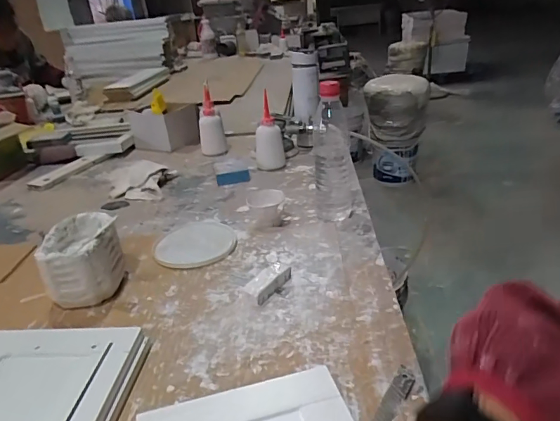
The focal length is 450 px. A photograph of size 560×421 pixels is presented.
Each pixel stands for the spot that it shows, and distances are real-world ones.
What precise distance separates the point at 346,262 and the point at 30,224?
593 millimetres

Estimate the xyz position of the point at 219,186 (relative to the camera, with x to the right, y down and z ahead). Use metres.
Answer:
(-0.125, -0.050, 0.924)

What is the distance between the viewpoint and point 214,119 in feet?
3.607

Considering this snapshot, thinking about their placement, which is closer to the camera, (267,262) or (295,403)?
(295,403)

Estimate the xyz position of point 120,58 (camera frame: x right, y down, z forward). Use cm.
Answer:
(-87.5, -83.0, 245.4)

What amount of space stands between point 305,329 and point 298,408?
0.118 m

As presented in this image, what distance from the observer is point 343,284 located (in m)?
0.566

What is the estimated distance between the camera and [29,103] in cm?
154.3

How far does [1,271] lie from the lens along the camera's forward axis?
657 mm

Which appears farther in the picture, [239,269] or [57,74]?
[57,74]

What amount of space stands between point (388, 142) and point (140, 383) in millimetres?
2391

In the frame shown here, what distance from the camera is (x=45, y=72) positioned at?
2075 millimetres

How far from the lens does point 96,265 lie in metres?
0.548

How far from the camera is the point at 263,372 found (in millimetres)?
444

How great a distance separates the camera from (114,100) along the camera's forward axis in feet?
5.977

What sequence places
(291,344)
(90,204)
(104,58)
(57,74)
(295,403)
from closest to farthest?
(295,403), (291,344), (90,204), (57,74), (104,58)

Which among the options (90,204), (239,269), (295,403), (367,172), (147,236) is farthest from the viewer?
(367,172)

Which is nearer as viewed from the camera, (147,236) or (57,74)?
(147,236)

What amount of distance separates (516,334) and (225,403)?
27.0cm

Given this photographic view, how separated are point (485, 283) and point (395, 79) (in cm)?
127.5

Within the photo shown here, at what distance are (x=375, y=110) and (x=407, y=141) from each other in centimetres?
26.5

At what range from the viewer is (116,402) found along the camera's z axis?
0.416 m

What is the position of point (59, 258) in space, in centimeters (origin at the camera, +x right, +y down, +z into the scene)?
(-25.9, 5.6, 52.4)
